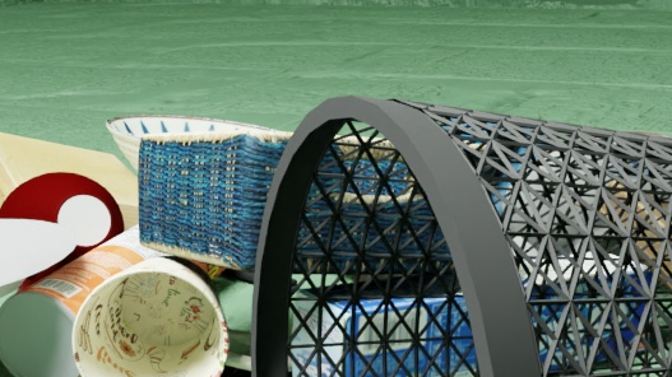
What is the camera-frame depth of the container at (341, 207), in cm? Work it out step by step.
Opposite edges: (139, 227), (441, 229)
True size across the view ≈ 17.2 cm
Apparent size = √((441 − 139)² + (229 − 227)²) = 302 px
Focal length ≈ 1170 px
Distance = focal length × true size ÷ apparent size = 1170 × 17.2 ÷ 302 = 66.6 cm
